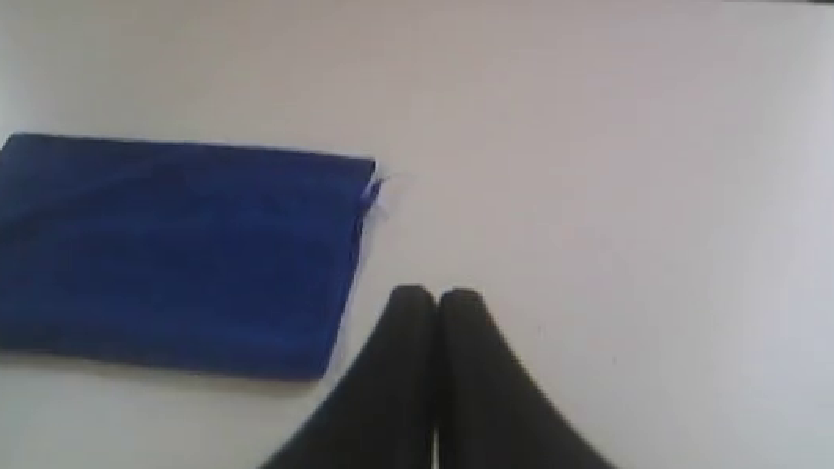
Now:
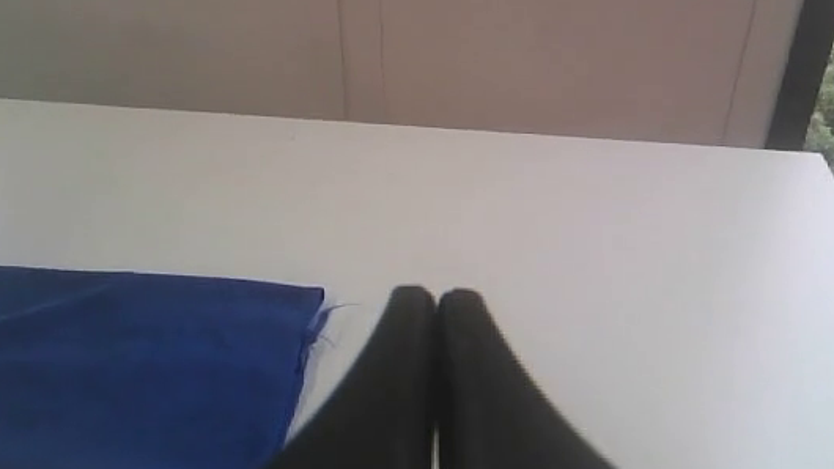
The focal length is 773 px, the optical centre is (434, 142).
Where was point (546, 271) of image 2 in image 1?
[588, 138]
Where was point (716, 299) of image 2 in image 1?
[755, 165]
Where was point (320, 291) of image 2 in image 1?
[371, 163]
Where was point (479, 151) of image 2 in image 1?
[522, 10]
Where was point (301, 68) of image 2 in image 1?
out of view
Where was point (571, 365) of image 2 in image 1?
[611, 232]
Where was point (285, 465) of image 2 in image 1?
on the gripper
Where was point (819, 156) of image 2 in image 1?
out of view
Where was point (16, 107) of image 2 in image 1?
out of view
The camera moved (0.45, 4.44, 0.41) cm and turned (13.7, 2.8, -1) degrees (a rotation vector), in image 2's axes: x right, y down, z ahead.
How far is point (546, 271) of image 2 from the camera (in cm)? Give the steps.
Same point in image 1: (588, 138)
Lens distortion: small
Without the rotation = (588, 138) rotated by (-13.7, -2.8, 1) degrees = (551, 328)
Parallax in y = 328 − 271 = 57 px
Pixels from centre = 328 − 142 = 186 px
Depth = (focal length × move down − pixels from centre × move ahead) / parallax = (773 × 4.44 − 186 × 0.41) / 57 = (3432.12 − 76.26) / 57 = 3355.86 / 57 = 58.9 cm
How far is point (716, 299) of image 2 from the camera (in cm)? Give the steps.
Same point in image 1: (755, 165)
Lens distortion: small
Without the rotation = (755, 165) rotated by (-13.7, -2.8, 1) degrees = (720, 358)
Parallax in y = 358 − 299 = 59 px
Pixels from centre = 358 − 142 = 216 px
Depth = (focal length × move down − pixels from centre × move ahead) / parallax = (773 × 4.44 − 216 × 0.41) / 59 = (3432.12 − 88.56) / 59 = 3343.56 / 59 = 56.7 cm
